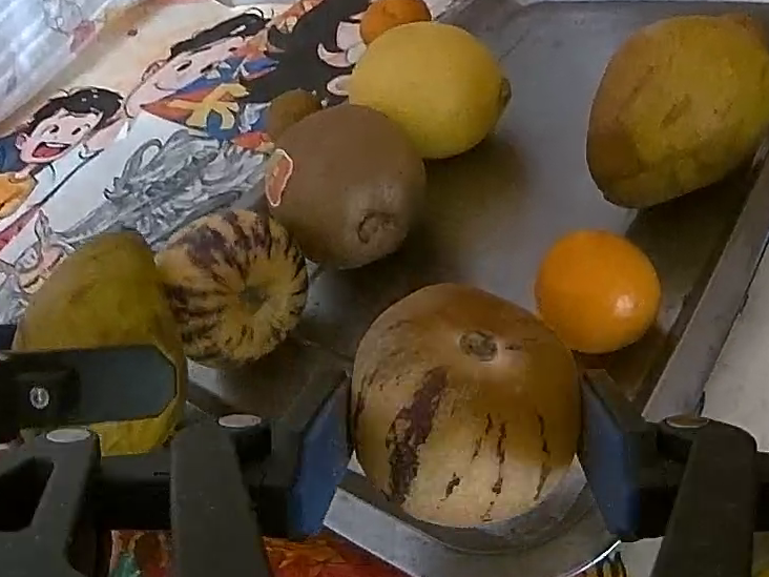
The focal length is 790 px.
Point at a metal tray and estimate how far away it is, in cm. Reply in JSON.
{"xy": [498, 203], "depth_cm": 28.5}
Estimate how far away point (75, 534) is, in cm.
6.6
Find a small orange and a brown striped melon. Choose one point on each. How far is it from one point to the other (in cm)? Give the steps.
Small orange: pixel (598, 284), depth ≈ 20.1 cm
Brown striped melon: pixel (463, 388), depth ≈ 12.3 cm
Gap in the image plane ≈ 3.6 cm
Depth gap = 20.1 − 12.3 = 7.8 cm
Straight-line distance = √(gap in the image plane² + depth gap²) = √(3.6² + 7.8²) = 8.6 cm
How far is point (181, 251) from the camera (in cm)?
22.8
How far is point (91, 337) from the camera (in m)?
0.18
